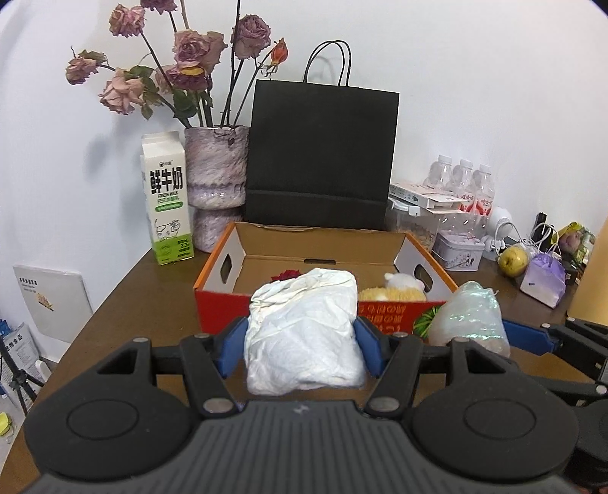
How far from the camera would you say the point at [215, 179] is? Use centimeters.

46.1 centimeters

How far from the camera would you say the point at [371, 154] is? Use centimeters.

45.9 centimeters

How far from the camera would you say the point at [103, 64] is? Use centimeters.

32.8 centimeters

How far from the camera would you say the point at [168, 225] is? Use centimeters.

46.0 centimeters

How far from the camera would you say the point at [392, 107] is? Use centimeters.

41.8 centimeters

